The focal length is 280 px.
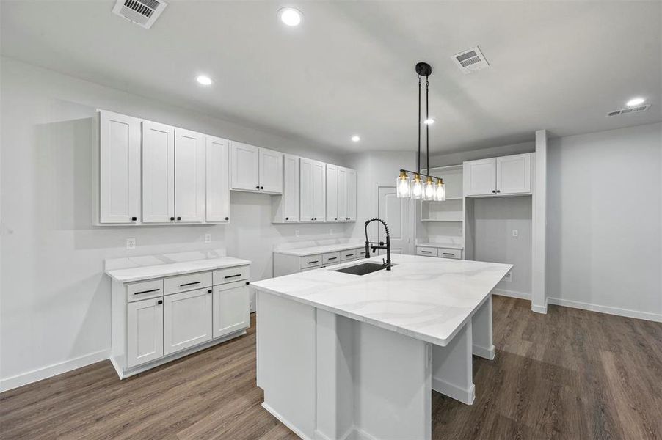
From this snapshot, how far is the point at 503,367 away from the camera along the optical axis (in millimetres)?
2600

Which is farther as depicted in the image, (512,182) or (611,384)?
(512,182)

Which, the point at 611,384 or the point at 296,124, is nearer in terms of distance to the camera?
the point at 611,384

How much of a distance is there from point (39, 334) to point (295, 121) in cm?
331

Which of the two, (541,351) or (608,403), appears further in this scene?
(541,351)

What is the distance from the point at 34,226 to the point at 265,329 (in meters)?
2.21

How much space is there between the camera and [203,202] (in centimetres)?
316

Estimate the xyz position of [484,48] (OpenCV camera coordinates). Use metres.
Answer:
(1.15, -1.29, 2.08)

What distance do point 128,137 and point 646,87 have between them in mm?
4941

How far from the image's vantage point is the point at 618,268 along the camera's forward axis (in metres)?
3.97

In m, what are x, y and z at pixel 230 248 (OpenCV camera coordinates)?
(-1.33, 0.38, 3.70)

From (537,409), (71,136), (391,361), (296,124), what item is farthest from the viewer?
(296,124)

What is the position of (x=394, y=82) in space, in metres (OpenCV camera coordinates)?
(0.60, -1.29, 2.62)

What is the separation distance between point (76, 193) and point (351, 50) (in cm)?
275

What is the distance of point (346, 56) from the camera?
220 cm

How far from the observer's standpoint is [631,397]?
2.16m

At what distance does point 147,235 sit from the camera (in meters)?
2.96

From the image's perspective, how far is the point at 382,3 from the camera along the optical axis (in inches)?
65.7

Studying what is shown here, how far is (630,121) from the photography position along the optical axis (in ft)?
11.8

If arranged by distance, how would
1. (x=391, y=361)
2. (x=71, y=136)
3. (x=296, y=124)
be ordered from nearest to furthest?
(x=391, y=361) → (x=71, y=136) → (x=296, y=124)

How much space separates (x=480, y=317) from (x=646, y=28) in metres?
2.48

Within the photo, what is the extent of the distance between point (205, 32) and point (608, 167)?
17.4ft

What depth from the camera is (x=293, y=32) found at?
1.93 metres
